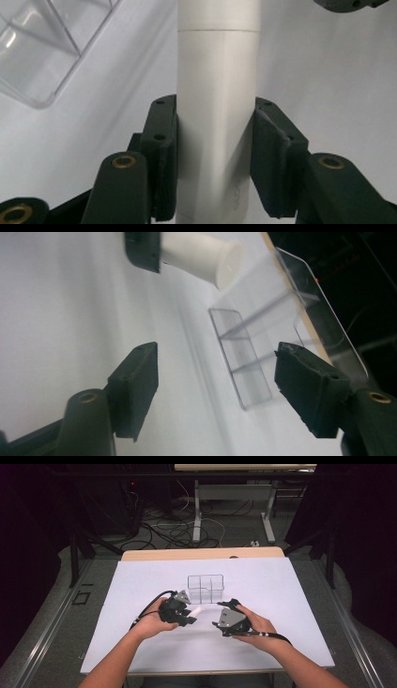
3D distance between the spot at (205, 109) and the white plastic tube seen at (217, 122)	0.6 centimeters
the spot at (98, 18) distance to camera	19.3 centimeters
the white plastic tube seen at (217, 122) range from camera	8.8 centimeters
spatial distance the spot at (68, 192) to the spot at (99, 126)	4.1 centimeters
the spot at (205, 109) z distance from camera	8.9 centimeters
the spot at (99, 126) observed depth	16.9 centimeters
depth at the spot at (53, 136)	16.5 centimeters
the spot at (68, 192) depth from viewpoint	15.5 centimeters
